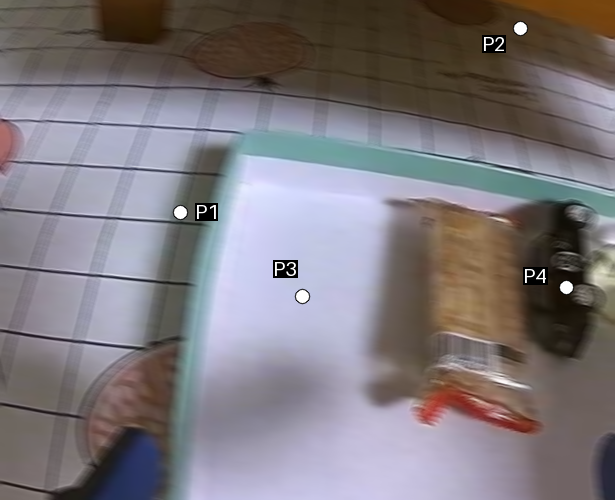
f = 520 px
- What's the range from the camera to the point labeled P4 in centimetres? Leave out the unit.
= 19.0
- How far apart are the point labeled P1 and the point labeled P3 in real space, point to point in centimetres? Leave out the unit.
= 6.5
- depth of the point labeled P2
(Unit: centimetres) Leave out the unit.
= 36.3
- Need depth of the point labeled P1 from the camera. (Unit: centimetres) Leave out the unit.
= 22.1
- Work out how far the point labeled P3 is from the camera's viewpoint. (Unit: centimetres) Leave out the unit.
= 20.6
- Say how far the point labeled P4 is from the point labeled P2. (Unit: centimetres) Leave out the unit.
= 26.6
